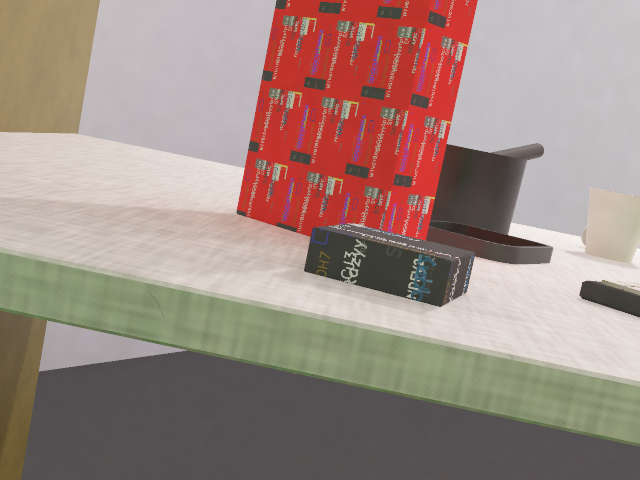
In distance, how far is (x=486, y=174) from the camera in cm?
103.1

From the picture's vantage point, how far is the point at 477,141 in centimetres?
420.7

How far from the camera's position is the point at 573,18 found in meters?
3.953

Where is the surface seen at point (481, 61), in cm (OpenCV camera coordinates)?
(76.9, -85.0, 419.9)

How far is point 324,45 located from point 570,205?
136.13 inches

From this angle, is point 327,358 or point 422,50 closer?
point 327,358

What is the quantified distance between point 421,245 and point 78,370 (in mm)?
2884

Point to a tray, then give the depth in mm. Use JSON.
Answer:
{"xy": [487, 247], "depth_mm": 778}

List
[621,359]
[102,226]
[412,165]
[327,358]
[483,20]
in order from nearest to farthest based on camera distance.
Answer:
1. [327,358]
2. [621,359]
3. [102,226]
4. [412,165]
5. [483,20]

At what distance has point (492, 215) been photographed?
1047mm

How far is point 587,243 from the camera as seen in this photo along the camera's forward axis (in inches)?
41.89

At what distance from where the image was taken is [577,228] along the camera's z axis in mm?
3936

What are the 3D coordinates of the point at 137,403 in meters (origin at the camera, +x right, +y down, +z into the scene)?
(-0.621, 0.556, 2.999)

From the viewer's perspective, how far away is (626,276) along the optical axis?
88.0 centimetres

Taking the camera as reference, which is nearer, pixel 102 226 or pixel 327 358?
pixel 327 358

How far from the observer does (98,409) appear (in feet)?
9.420

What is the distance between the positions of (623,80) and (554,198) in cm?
58.9

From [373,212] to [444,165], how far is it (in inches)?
15.88
